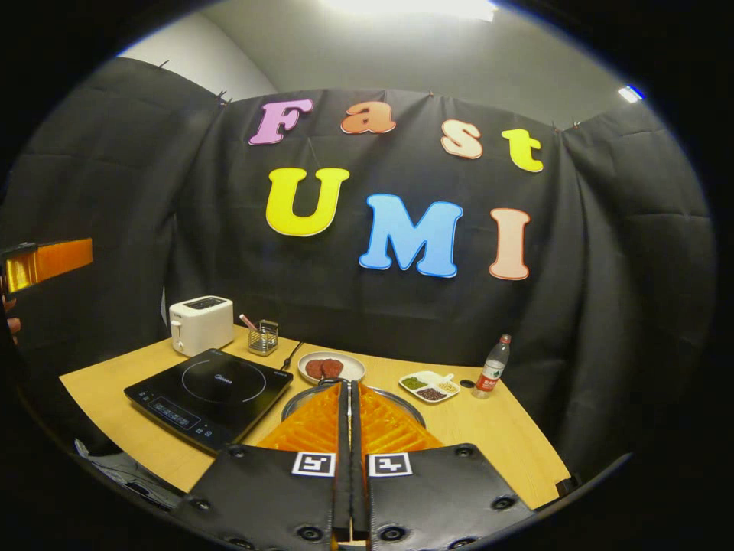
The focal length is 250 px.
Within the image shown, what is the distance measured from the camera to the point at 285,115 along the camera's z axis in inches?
35.17

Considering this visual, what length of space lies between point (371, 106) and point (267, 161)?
0.56 meters

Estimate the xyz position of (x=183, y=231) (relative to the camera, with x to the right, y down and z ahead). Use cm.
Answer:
(-84.5, -24.0, 88.6)

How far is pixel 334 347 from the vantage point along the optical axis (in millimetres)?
928

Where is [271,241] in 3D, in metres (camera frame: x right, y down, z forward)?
(-0.381, -0.158, 0.926)

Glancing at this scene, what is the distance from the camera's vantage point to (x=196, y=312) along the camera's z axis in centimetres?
56.2

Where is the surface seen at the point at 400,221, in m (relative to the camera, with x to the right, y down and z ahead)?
(0.124, -0.225, 0.879)

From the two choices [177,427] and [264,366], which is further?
[264,366]

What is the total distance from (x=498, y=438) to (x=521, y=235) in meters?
0.80

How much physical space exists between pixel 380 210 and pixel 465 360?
74.1 cm

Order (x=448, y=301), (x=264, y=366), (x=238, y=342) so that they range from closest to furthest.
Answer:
(x=264, y=366) < (x=238, y=342) < (x=448, y=301)

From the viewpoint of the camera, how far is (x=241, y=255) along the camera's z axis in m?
0.93

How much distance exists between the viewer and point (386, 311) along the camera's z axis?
0.90 metres

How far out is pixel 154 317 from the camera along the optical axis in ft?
2.74

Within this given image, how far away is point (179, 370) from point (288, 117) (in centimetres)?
121.3

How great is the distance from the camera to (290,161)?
2.988ft

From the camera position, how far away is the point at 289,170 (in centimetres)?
90.0

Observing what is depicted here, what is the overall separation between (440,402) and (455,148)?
3.451 feet

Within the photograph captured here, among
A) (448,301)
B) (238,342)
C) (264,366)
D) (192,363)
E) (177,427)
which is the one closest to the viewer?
(177,427)

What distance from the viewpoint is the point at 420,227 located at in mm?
872

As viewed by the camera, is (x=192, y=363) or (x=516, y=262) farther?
(x=516, y=262)

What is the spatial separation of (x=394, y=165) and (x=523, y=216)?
1.868ft

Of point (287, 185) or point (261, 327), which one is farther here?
point (287, 185)
